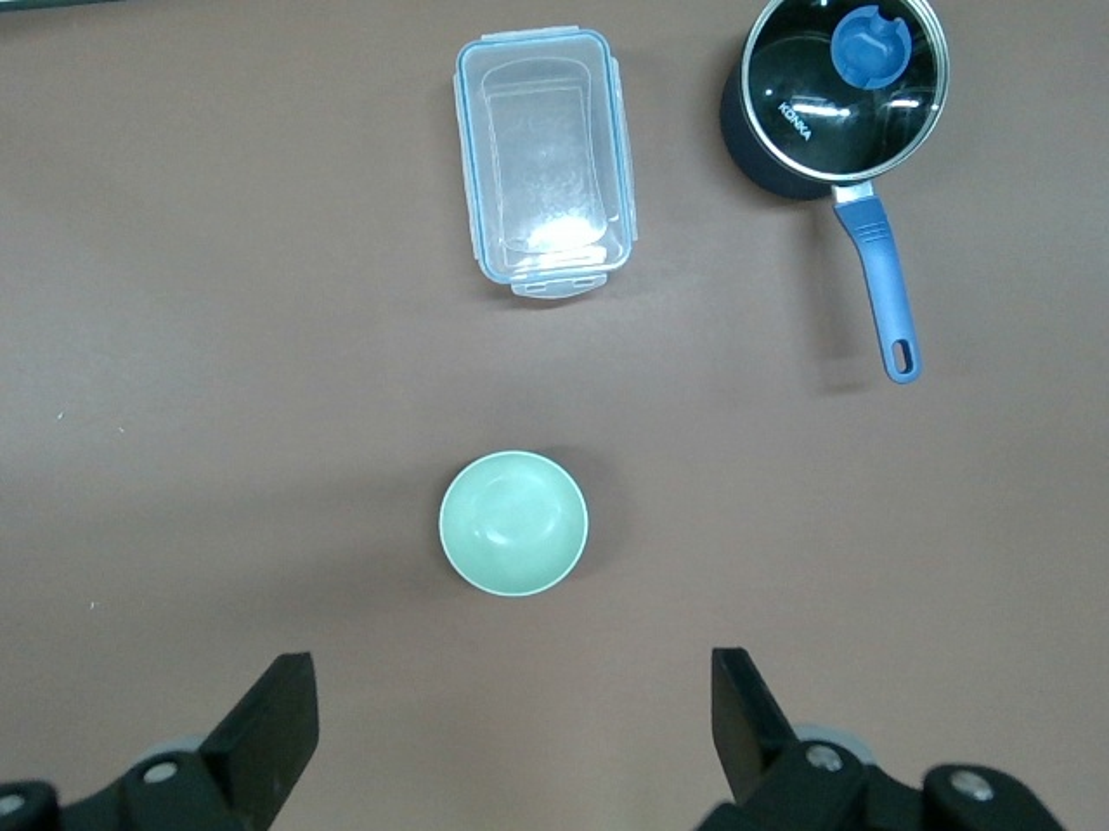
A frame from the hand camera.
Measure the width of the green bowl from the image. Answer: Approximately 135 mm
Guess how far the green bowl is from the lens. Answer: Approximately 647 mm
